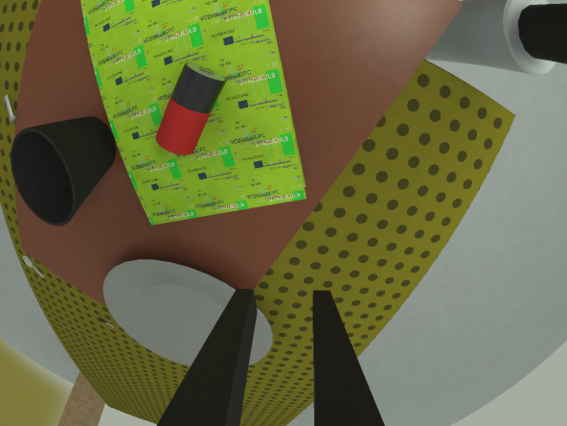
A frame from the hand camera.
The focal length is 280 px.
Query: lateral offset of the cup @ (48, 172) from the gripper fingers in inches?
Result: About 9.9 inches left, I think.
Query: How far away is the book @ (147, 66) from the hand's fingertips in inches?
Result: The book @ (147, 66) is 7.9 inches away.
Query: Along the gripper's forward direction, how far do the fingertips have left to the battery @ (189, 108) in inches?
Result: 3.9 inches or so.
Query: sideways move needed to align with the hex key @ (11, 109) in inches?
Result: 14.2 inches left, approximately.
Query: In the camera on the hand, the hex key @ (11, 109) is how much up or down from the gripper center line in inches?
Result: Approximately 4.0 inches up.
